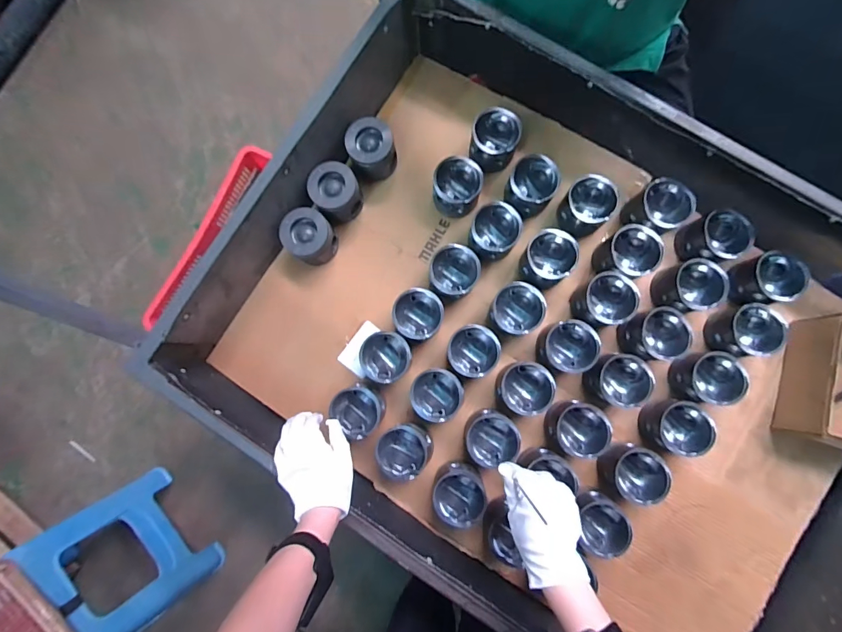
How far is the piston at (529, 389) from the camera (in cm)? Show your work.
Edges: (496, 389), (556, 389)
Physical size ≈ 10.2 cm
Size in pixels = 556 − 496 = 60 px
Focal length ≈ 410 px
Distance = focal length × physical size / size in pixels = 410 × 10.2 / 60 = 69.7 cm
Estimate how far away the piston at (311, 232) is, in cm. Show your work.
Edges: (279, 237), (337, 238)
Physical size ≈ 10.6 cm
Size in pixels = √((337 − 279)² + (238 − 237)²) = 58 px
Distance = focal length × physical size / size in pixels = 410 × 10.6 / 58 = 74.9 cm
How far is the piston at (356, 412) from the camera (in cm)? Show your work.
Edges: (343, 431), (382, 399)
Physical size ≈ 8.7 cm
Size in pixels = √((382 − 343)² + (431 − 399)²) = 50 px
Distance = focal length × physical size / size in pixels = 410 × 8.7 / 50 = 71.3 cm
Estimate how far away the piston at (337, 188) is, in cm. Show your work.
Edges: (336, 161), (336, 223)
Physical size ≈ 11.5 cm
Size in pixels = 223 − 161 = 62 px
Distance = focal length × physical size / size in pixels = 410 × 11.5 / 62 = 76.0 cm
